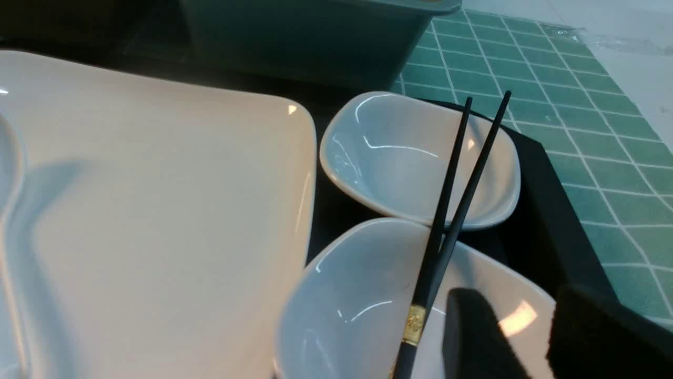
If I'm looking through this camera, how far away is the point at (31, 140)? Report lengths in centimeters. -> The point at (31, 140) sits about 28.5 centimeters away.
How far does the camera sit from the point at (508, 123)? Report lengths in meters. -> 0.415 meters from the camera.
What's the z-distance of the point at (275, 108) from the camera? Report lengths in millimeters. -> 331 millimeters or so.
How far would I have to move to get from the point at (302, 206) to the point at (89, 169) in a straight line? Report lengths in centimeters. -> The distance is about 12.6 centimeters.
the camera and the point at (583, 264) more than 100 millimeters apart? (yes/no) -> yes
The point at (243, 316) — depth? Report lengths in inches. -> 9.0 inches from the camera.
